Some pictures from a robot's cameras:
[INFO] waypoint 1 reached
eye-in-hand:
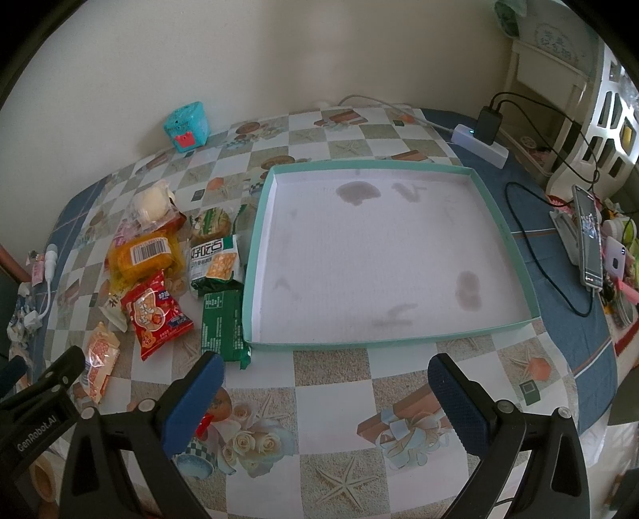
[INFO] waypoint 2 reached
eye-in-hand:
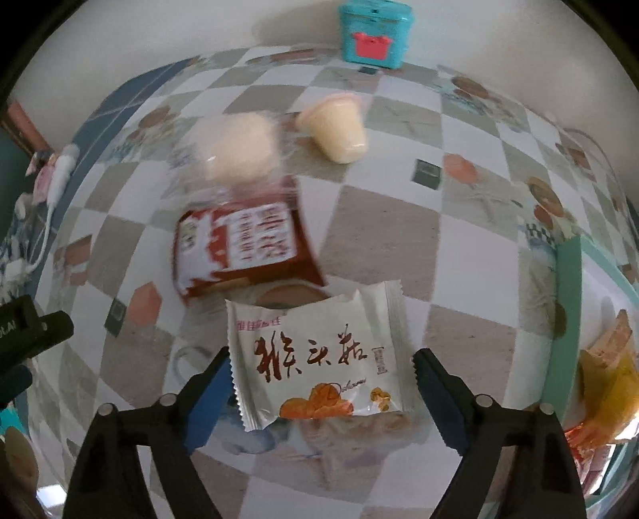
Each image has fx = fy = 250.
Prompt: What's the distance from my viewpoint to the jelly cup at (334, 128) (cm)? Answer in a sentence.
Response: Looking through the camera, the jelly cup at (334, 128) is about 13cm away.

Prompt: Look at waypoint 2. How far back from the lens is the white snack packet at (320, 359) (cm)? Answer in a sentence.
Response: The estimated depth of the white snack packet at (320, 359) from the camera is 10cm.

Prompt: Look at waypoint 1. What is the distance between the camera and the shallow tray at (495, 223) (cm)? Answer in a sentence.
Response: The camera depth at the shallow tray at (495, 223) is 25cm.

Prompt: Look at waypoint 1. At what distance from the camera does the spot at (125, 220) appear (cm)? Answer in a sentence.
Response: The depth of the spot at (125, 220) is 28cm.

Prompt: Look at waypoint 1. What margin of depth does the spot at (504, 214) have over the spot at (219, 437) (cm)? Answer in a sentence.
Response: Behind the spot at (219, 437), at a greater camera distance, sits the spot at (504, 214), by 10cm.

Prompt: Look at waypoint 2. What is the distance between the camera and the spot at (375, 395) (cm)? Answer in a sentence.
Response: The spot at (375, 395) sits 10cm from the camera.

